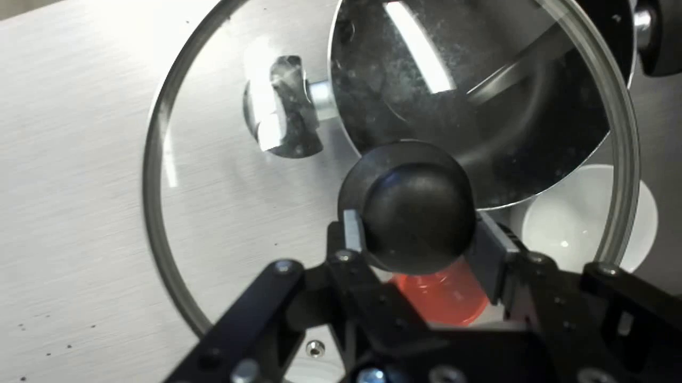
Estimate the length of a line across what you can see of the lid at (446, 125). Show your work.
Physical size ≈ 24.1 cm
Edge pixels: (144, 178), (626, 94)
Size in pixels = sqrt((626 - 144)^2 + (178 - 94)^2) = 489 px
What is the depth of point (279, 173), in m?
0.438
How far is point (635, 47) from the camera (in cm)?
31.0
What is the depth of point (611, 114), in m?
0.201
